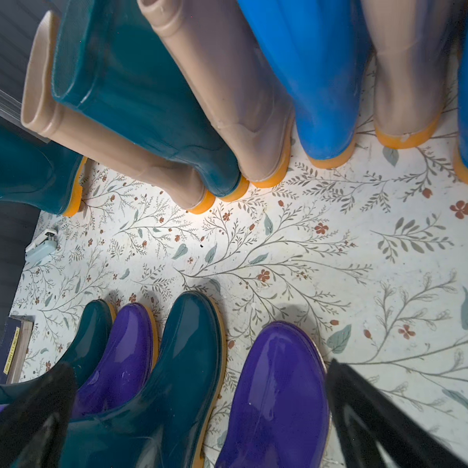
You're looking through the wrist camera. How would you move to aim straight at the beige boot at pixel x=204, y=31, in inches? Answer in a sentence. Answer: The end effector points straight at the beige boot at pixel x=204, y=31 after shifting 0.1 in to the left and 4.8 in up.
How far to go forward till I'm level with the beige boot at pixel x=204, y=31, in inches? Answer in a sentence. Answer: In the gripper's forward direction, the gap from the tips to the beige boot at pixel x=204, y=31 measures 6.1 in.
